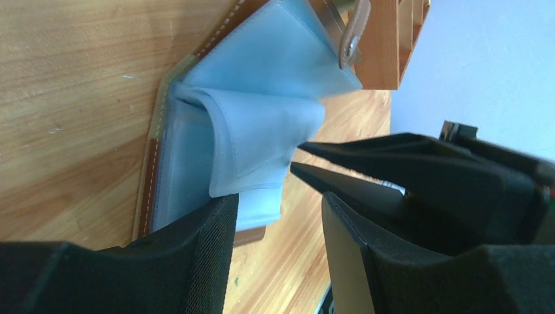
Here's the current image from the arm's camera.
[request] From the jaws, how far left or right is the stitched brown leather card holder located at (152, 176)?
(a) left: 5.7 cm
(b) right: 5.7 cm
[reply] a
